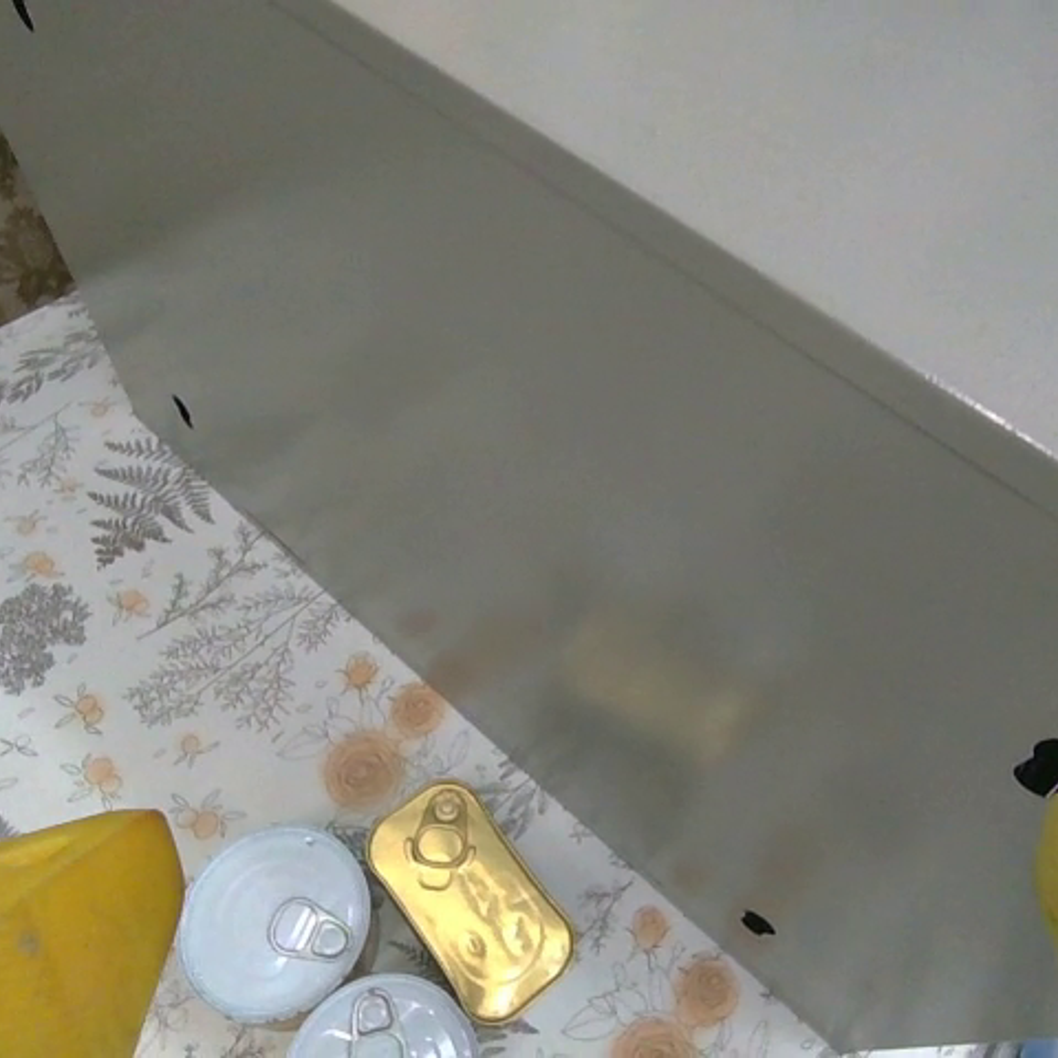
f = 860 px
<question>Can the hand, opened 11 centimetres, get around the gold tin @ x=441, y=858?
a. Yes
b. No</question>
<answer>a. Yes</answer>
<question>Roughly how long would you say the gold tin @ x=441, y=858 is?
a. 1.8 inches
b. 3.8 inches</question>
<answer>b. 3.8 inches</answer>
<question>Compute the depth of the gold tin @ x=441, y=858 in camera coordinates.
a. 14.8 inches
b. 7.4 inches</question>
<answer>a. 14.8 inches</answer>
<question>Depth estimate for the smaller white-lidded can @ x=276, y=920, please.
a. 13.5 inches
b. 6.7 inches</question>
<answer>a. 13.5 inches</answer>
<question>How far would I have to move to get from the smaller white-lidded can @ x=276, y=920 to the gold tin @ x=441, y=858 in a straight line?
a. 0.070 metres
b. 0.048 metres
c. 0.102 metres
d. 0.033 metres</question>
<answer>a. 0.070 metres</answer>
